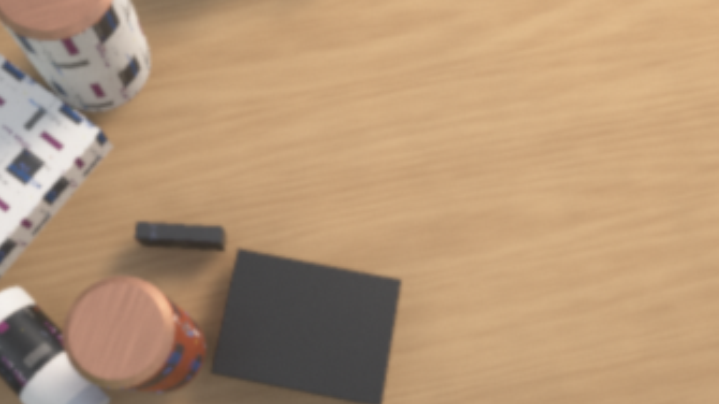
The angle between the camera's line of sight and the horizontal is 73 deg.
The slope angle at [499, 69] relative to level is 0 deg.
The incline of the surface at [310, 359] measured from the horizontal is 0 deg.
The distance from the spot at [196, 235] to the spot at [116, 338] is 13.2 cm.
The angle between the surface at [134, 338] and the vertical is 90 deg.
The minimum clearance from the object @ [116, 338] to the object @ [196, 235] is 4.1 cm.
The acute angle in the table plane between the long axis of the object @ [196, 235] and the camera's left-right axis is 2 deg.
